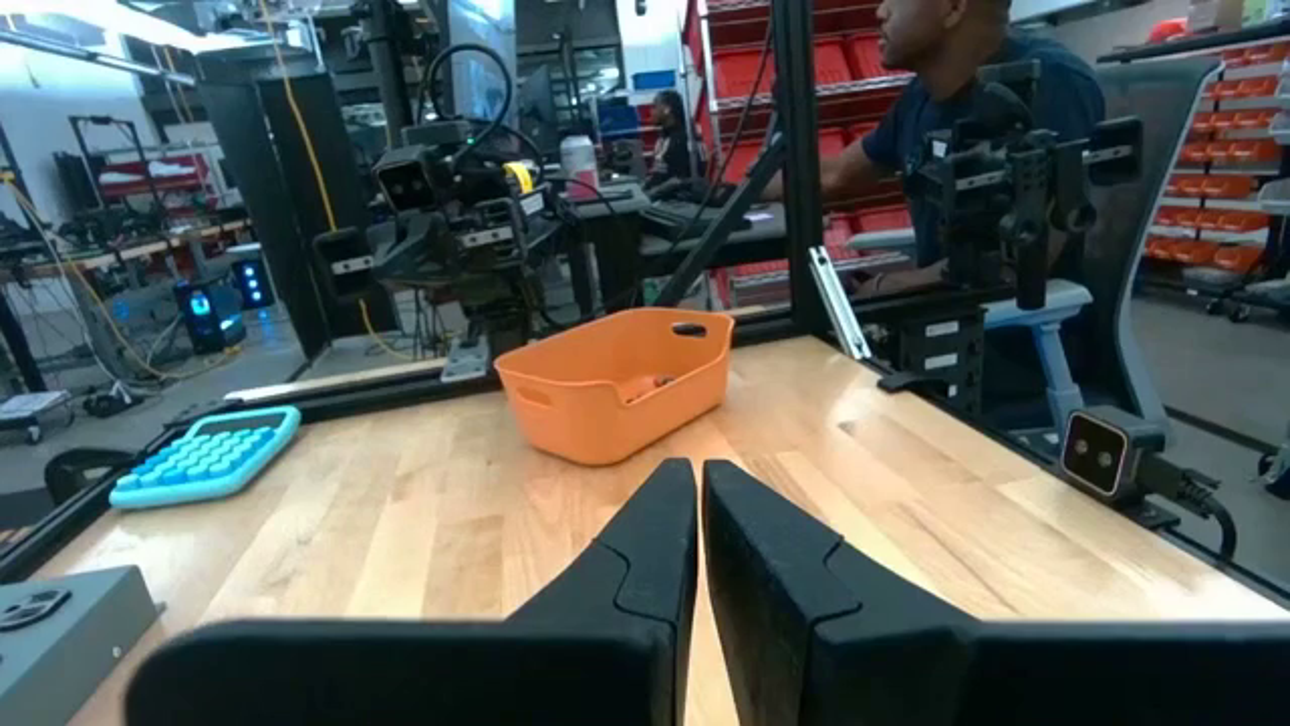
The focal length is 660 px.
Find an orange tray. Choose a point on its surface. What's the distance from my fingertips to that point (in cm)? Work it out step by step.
Where the fingertips would meet: at (711, 484), depth: about 11.0 cm
Orange tray: at (607, 384), depth: about 50.5 cm
Ahead = object depth - fingertip depth = 50.5 - 11.0 = 39.5 cm
Right of the fingertips: about -4.3 cm
Down from the fingertips: about -0.8 cm
Distance = sqrt(ahead^2 + right^2 + down^2) = sqrt(39.5^2 + (-4.3)^2 + (-0.8)^2) = 39.7 cm
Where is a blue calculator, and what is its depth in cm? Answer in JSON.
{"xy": [208, 464], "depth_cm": 56.8}
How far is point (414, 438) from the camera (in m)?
0.635
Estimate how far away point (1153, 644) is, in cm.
3.5
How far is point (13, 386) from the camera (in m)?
3.902
